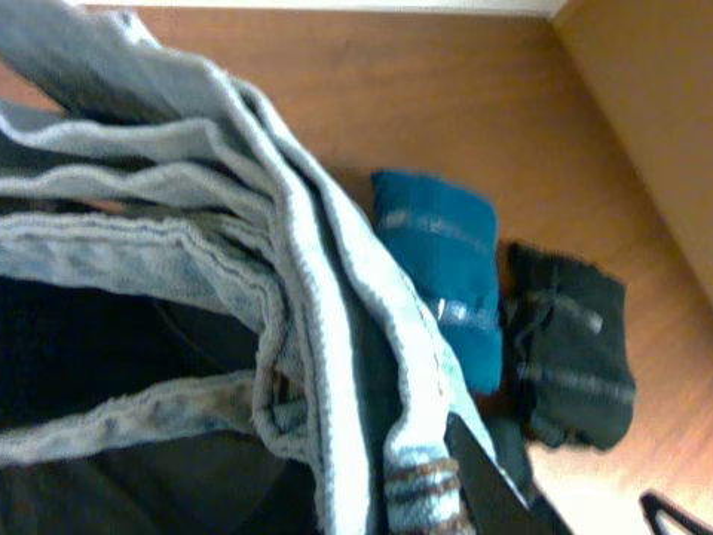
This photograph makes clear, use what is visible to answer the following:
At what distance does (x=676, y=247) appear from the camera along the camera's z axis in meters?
0.691

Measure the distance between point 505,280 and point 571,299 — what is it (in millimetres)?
71

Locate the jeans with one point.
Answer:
(217, 223)

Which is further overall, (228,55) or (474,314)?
(228,55)

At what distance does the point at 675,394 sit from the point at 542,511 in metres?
0.307

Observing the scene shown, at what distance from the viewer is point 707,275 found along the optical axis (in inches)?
26.81

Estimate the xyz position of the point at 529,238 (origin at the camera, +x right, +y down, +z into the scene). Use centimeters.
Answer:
(20.5, -3.4, 55.6)

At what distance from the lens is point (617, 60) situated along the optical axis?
725 millimetres

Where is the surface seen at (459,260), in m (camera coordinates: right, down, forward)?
(0.088, -0.006, 0.403)

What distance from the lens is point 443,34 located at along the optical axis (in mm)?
626

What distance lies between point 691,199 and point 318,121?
0.573 metres

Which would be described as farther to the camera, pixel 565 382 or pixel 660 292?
pixel 660 292

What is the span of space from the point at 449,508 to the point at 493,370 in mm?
352

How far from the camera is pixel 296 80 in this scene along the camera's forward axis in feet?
1.616

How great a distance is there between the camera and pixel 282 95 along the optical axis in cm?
47.8

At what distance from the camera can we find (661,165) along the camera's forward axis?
27.70 inches

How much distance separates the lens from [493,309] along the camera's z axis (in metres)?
0.417

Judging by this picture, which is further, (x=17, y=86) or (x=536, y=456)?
(x=536, y=456)
